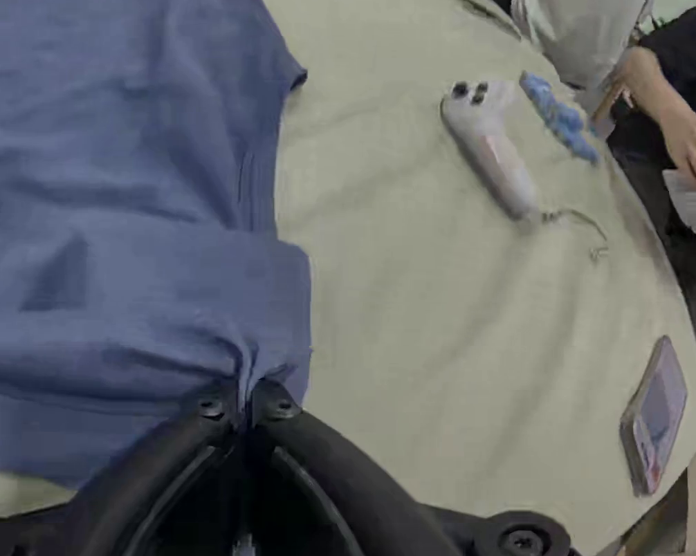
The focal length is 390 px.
**Which one is deeper in the image, the point at (x=328, y=403) or the point at (x=98, y=405)?**
the point at (x=328, y=403)

**At what distance from the camera does the point at (x=182, y=231) appear?**
around 14.4 centimetres

**whats closer to the camera the point at (x=311, y=173) or the point at (x=43, y=276)**
the point at (x=43, y=276)

**From the camera, how far is the point at (x=241, y=238)?**
around 15.3 centimetres

**The point at (x=43, y=276) is how far from the point at (x=241, y=238)?**
around 7.9 centimetres

**Straight-line distance, the point at (x=311, y=173) to the point at (x=313, y=219)?**
around 3.2 centimetres

